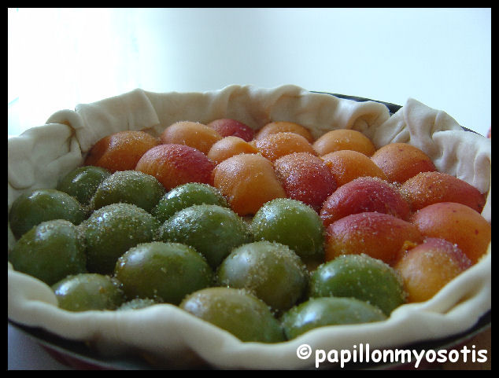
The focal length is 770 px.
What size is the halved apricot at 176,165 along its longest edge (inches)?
1.6 in
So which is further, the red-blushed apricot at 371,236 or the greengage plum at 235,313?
The red-blushed apricot
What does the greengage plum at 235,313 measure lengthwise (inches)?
1.6 in
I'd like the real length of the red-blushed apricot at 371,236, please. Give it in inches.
1.7 in
